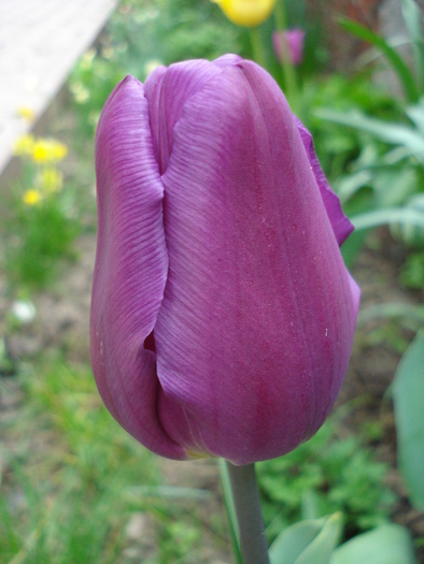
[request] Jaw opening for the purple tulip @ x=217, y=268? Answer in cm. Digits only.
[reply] 3.9
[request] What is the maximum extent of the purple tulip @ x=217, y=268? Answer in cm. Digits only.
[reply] 6.3
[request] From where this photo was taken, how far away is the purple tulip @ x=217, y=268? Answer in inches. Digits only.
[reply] 5.4
